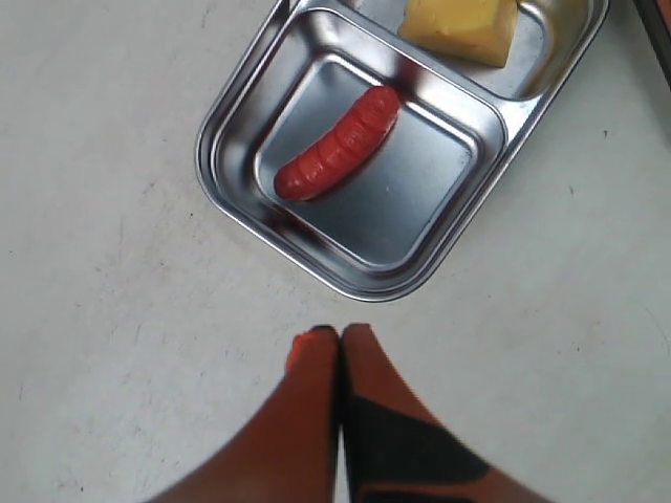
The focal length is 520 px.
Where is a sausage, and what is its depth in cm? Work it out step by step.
Pixel: (343, 149)
Endpoints: (285, 198), (397, 97)
Size in pixels = sqrt((397 - 285)**2 + (198 - 97)**2) = 151 px
Physical size ~ 9.1 cm
Distance from the camera = focal length * physical size / size in pixels = 520 * 9.1 / 151 = 31.3 cm
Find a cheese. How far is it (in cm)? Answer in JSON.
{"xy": [474, 30], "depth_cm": 28.6}
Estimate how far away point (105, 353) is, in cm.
34.6
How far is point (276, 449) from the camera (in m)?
0.070
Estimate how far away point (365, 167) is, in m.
0.325
